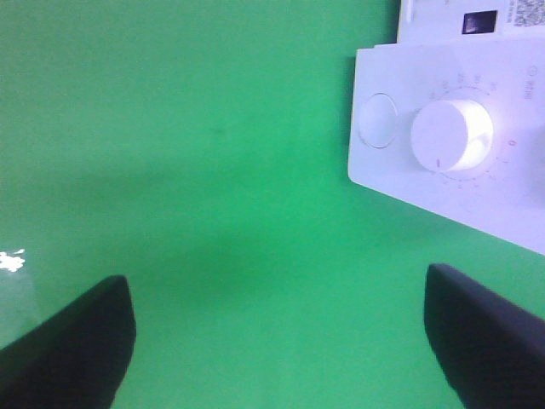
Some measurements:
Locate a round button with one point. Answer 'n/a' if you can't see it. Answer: (377, 122)
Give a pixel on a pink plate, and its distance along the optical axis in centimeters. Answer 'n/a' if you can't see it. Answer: n/a
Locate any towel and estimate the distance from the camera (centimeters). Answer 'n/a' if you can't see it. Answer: n/a
